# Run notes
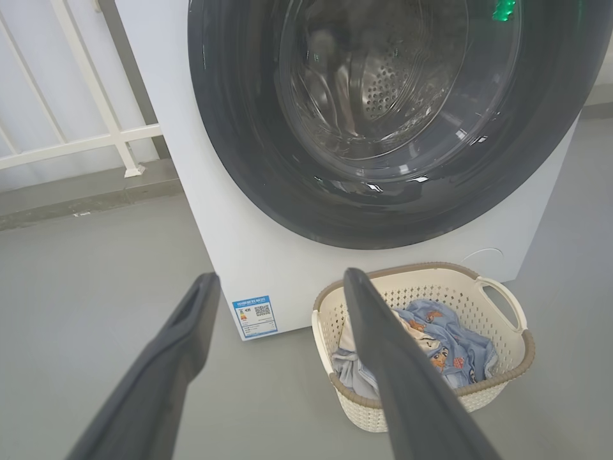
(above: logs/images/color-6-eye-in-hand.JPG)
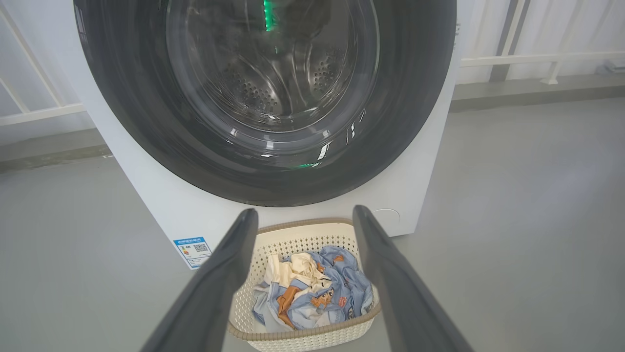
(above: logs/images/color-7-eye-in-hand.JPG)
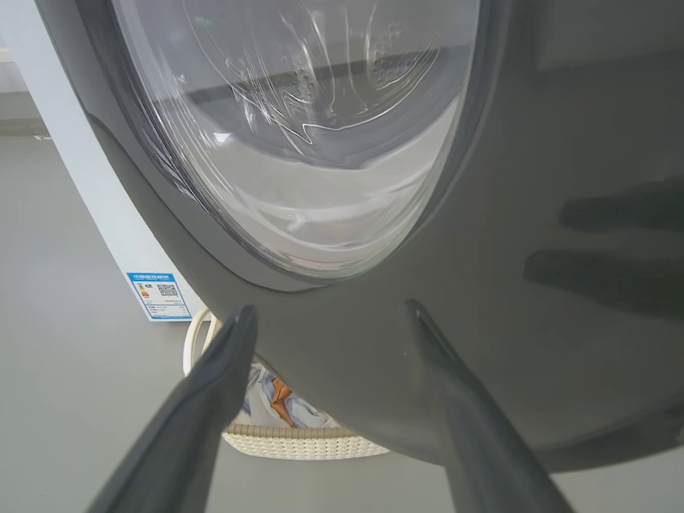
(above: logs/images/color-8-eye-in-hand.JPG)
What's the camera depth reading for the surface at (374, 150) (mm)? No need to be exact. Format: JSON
{"value_mm": 415}
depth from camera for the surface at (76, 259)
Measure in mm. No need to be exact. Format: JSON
{"value_mm": 693}
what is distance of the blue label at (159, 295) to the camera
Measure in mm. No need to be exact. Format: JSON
{"value_mm": 529}
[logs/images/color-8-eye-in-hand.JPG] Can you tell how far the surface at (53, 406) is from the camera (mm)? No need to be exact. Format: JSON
{"value_mm": 483}
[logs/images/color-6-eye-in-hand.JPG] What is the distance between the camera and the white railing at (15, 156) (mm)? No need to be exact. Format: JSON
{"value_mm": 954}
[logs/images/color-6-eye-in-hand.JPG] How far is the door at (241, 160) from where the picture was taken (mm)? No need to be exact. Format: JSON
{"value_mm": 362}
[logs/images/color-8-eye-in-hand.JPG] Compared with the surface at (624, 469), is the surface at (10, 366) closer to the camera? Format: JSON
{"value": false}
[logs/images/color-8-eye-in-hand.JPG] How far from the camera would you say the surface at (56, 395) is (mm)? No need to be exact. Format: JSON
{"value_mm": 494}
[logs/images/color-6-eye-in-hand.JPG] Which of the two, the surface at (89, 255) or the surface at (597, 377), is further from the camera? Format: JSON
{"value": "surface at (89, 255)"}
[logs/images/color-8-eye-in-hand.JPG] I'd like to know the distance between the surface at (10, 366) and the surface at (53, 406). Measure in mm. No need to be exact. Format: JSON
{"value_mm": 115}
